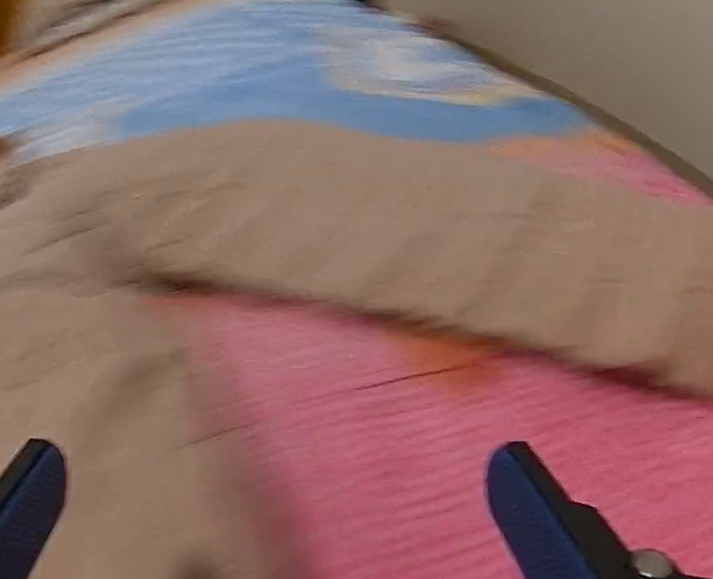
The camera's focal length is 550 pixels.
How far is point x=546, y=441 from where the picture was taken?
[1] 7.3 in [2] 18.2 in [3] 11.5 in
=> [1] 7.3 in
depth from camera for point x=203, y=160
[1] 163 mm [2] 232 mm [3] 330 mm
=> [3] 330 mm
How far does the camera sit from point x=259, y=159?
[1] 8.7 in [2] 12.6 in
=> [2] 12.6 in
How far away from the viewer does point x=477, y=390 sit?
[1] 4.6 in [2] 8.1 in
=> [2] 8.1 in
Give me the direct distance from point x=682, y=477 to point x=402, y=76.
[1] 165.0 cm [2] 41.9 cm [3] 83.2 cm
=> [2] 41.9 cm
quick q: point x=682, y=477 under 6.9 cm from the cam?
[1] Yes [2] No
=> [2] No
